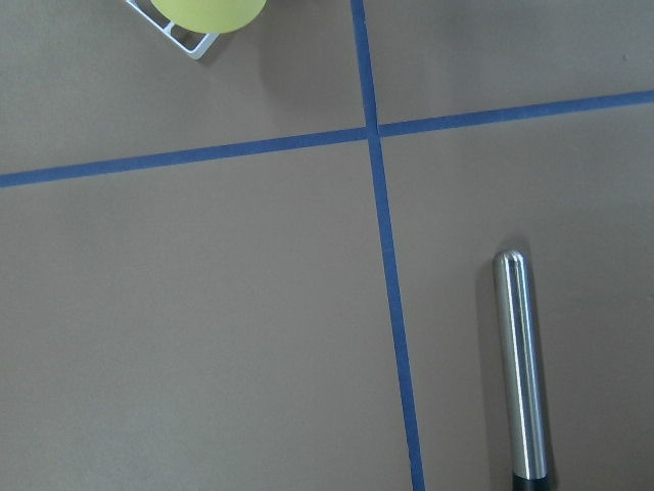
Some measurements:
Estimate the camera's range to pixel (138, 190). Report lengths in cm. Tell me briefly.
About 37.0 centimeters.
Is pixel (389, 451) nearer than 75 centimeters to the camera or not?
yep
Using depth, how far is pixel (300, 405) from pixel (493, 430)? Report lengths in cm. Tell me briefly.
Close to 15.5 centimeters.
